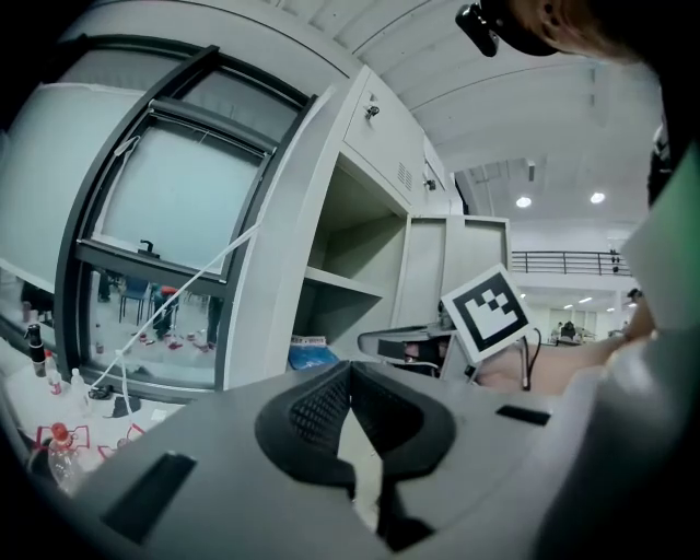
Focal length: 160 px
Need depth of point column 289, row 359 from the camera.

About 33.8 cm.

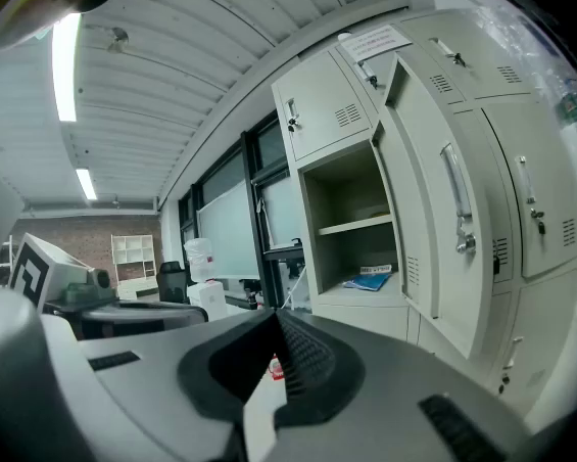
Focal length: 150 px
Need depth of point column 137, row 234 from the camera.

About 293.3 cm.

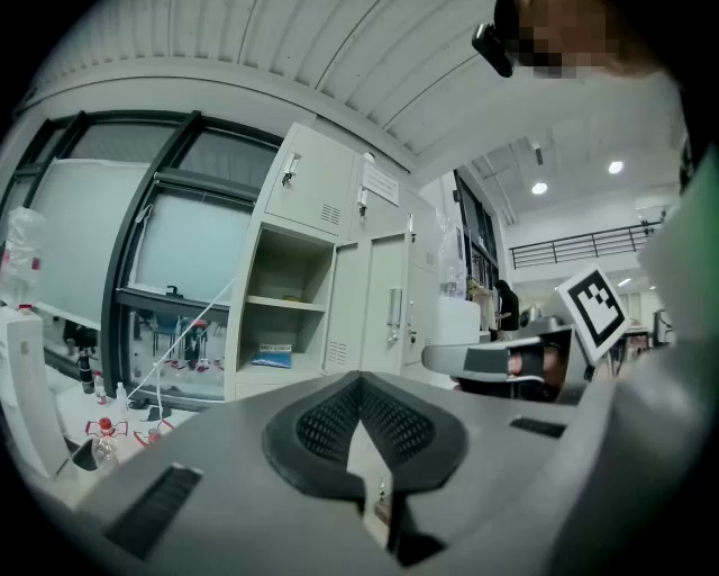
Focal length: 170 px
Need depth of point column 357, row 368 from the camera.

About 42.0 cm.

